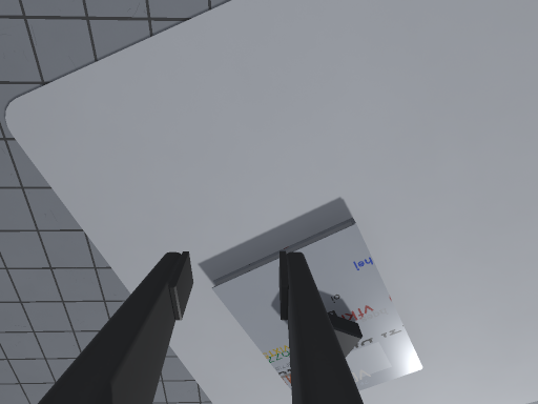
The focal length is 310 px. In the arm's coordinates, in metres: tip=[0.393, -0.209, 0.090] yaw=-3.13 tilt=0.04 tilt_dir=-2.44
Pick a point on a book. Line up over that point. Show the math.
Book: pixel (342, 297)
Going straight down, the gripper lands at: (246, 169)
Offset right in the image ≈ 0.072 m
Offset up in the image ≈ -0.103 m
Image right, in the arm's axes = (cos(yaw), sin(yaw)) = (cos(-3.13), sin(-3.13)) = (-1.000, -0.012)
Image up, in the arm's axes = (-sin(yaw), cos(yaw)) = (0.012, -1.000)
Move = offset right * image right + offset up * image up = 0.072 * (-1.000, -0.012) + (-0.103) * (0.012, -1.000) = (-0.073, 0.102) m
Target = tip + move = (0.393, -0.209) + (-0.073, 0.102) = (0.320, -0.107) m
Length of the move = sqrt((-0.073)^2 + 0.102^2) = 0.125 m
Lined up already (within 0.02 m)? 0.125 >= 0.02, so no
